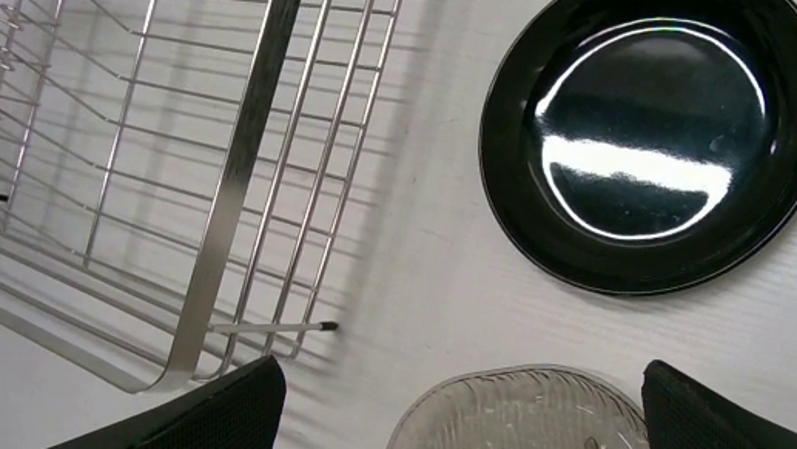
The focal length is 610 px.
Question: To slip past the black plate near (657, 121) without contact, should the gripper travel along the right or left part of the frame?
A. left
B. right
Answer: A.

Question: Suppose I mirror this picture across its vertical axis. Would the dish rack near (187, 81) then appear on the left or right?
A. left
B. right
Answer: B.

Question: If you were moving the dish rack near (187, 81) instead, would you move it left or right, as the camera sees it, to put it dead centre?
A. right
B. left
Answer: A.

